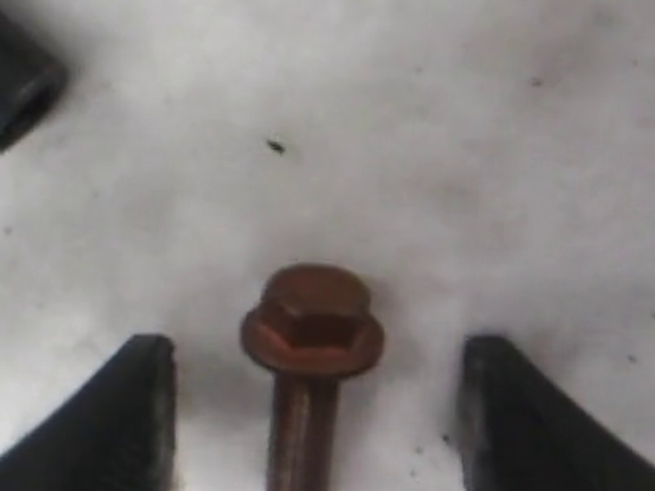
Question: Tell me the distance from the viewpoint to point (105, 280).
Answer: 4.9 inches

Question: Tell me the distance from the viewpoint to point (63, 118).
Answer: 4.6 inches

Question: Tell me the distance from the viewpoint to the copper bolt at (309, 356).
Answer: 4.3 inches

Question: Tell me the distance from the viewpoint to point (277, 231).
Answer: 4.7 inches

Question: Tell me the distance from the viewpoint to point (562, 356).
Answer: 4.8 inches

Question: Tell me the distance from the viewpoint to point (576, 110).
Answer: 4.3 inches

